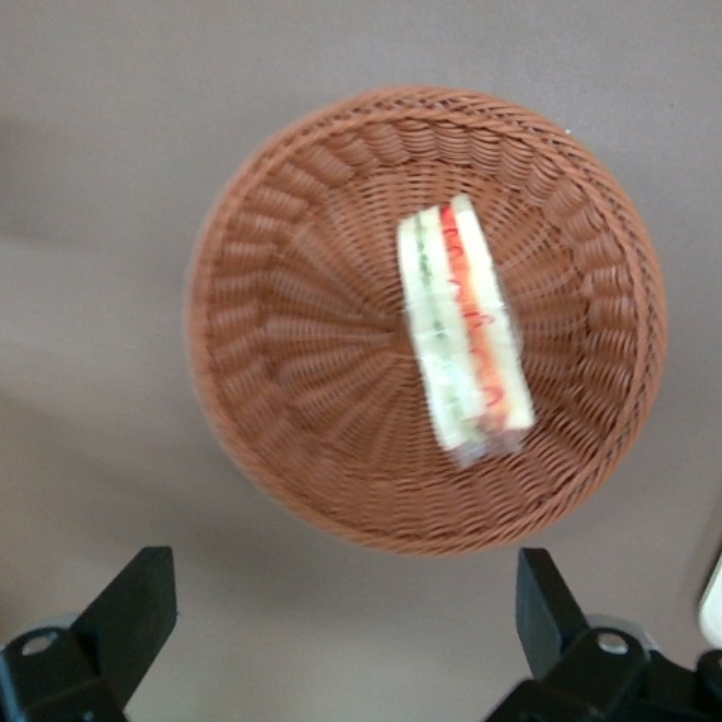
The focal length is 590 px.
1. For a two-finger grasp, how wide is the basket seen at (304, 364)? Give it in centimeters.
28.7 centimeters
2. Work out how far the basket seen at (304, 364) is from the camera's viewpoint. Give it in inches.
16.3 inches
